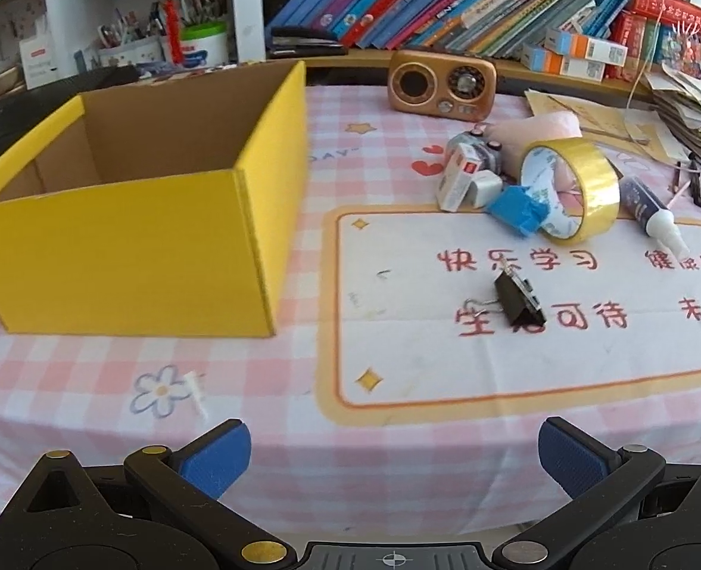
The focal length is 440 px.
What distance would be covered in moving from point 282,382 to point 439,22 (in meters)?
0.676

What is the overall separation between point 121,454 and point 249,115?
0.995 ft

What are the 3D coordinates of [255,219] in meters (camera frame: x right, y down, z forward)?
(-0.050, -0.034, 0.229)

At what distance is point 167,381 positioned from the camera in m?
0.257

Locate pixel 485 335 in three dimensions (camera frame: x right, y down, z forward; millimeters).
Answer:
(87, 32, 278)

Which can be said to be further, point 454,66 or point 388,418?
point 454,66

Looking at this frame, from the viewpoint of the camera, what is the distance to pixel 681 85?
530 millimetres

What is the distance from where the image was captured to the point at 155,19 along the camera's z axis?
733 mm

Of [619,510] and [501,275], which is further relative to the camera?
[501,275]

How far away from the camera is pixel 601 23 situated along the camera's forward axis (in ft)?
2.030

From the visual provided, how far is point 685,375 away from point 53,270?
0.434m

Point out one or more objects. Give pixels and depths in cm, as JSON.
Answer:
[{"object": "checked tablecloth", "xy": [425, 440], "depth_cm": 22.6}, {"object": "glue bottle", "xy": [654, 213], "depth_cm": 34.5}, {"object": "blue scrap", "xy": [517, 207], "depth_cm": 34.7}, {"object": "black binder clip", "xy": [520, 300], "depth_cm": 28.1}, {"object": "small white carton", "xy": [458, 180], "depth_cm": 36.0}, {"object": "yellow box", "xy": [127, 261], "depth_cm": 23.7}]

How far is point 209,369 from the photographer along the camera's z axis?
26.3 cm

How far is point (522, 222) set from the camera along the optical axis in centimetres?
34.3

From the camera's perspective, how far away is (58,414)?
0.236 metres

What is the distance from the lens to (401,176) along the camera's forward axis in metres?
0.430

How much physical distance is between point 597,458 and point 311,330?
0.212 metres

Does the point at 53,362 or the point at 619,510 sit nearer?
the point at 619,510
